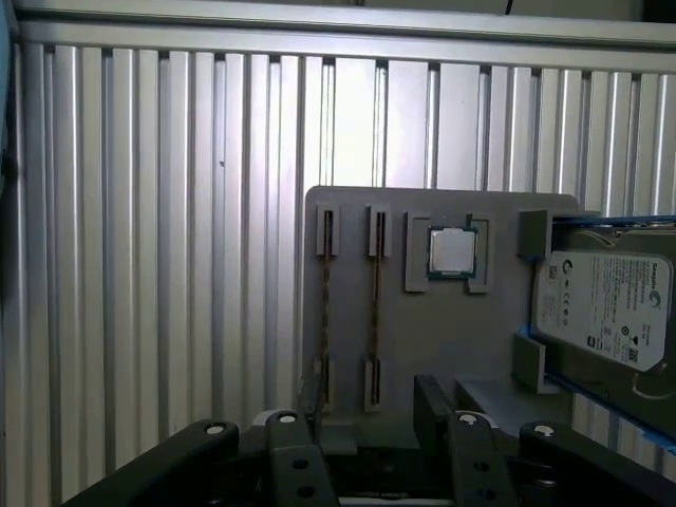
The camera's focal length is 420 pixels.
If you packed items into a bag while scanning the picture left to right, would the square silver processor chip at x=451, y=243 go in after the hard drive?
no
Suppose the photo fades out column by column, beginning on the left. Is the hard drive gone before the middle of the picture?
no
